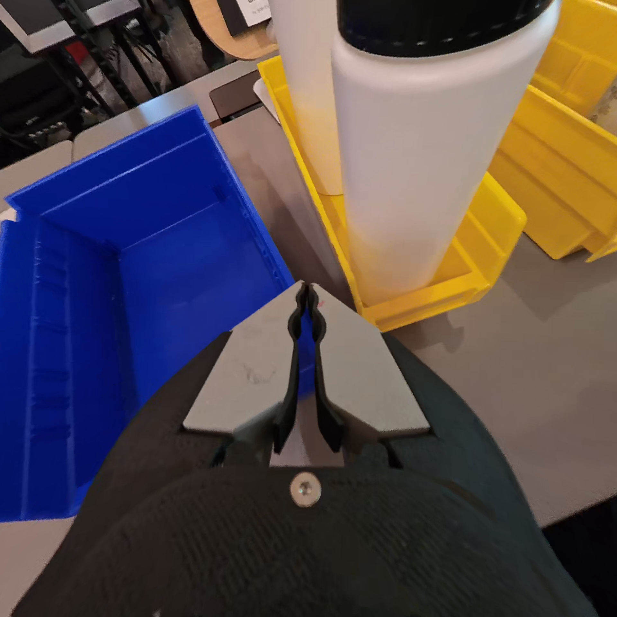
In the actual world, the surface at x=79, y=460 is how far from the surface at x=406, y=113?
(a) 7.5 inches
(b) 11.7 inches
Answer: (b) 11.7 inches
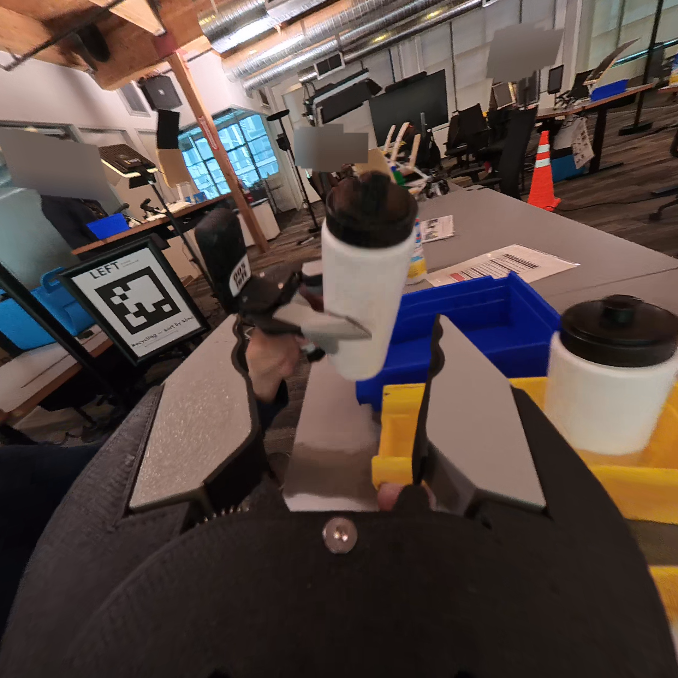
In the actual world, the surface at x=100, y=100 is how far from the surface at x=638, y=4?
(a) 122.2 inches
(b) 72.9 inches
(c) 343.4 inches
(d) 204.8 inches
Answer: (c) 343.4 inches
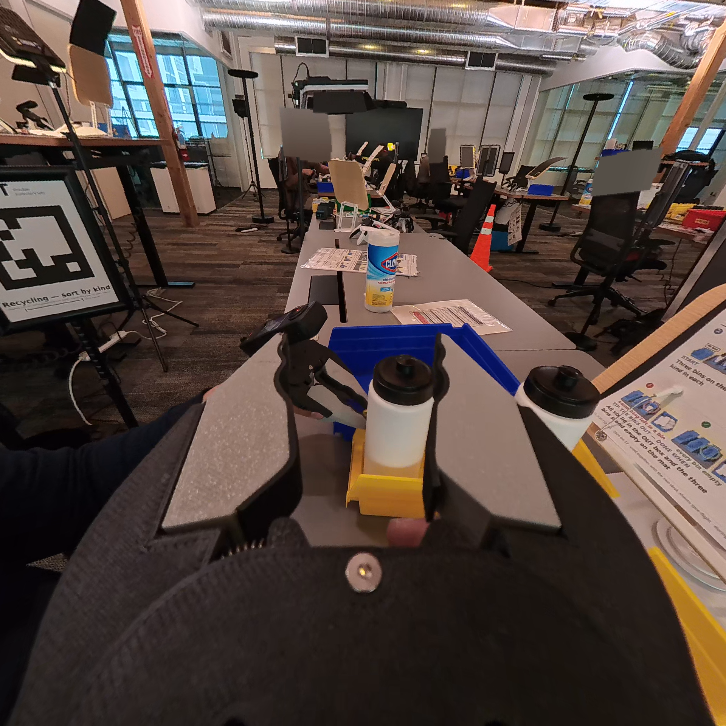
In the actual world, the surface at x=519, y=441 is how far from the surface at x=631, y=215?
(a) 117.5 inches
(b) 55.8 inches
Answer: (a) 117.5 inches
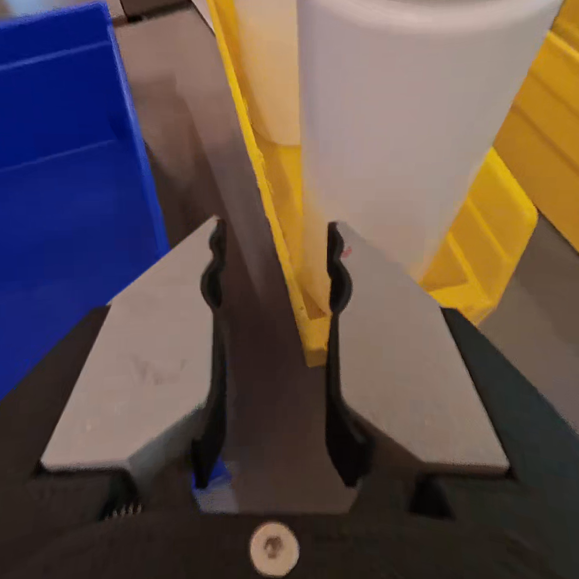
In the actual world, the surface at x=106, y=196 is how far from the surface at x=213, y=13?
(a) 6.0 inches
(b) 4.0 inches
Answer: (a) 6.0 inches
